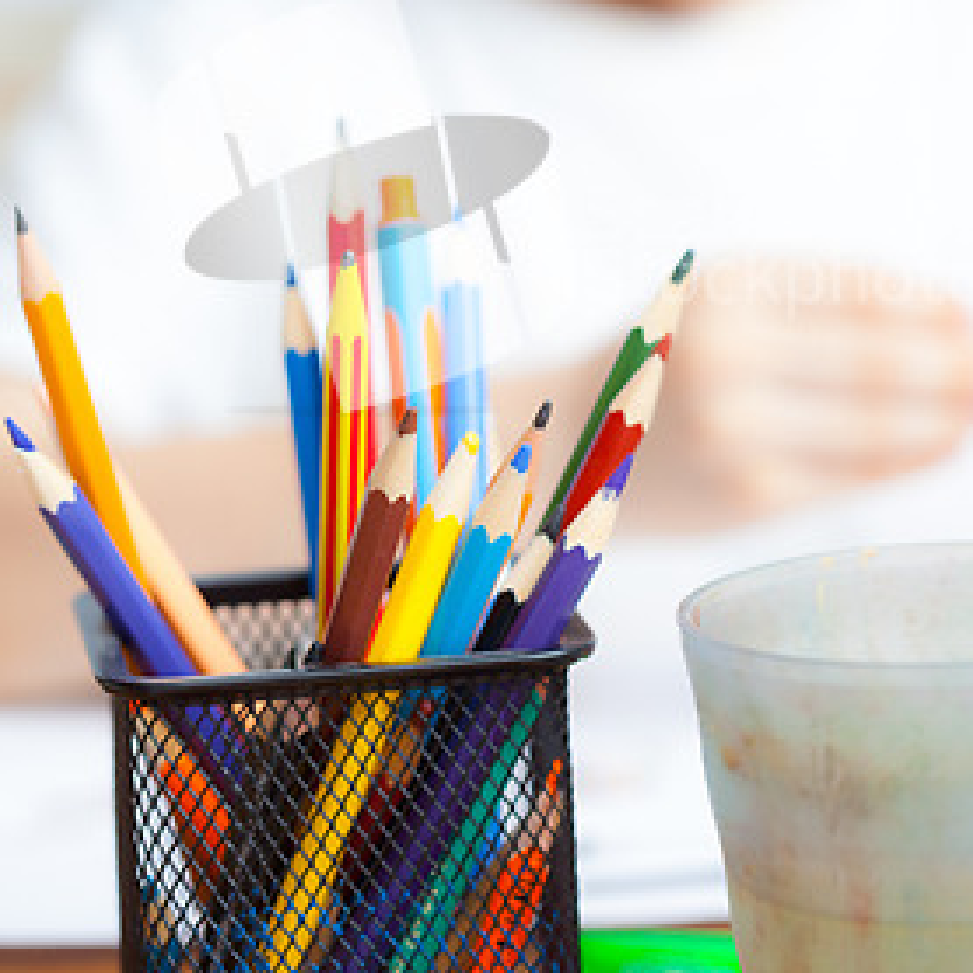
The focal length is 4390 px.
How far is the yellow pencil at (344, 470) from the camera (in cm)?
75.3
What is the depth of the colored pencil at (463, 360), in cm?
77.9
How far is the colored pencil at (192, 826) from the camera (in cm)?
74.6
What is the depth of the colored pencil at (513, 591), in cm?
74.9
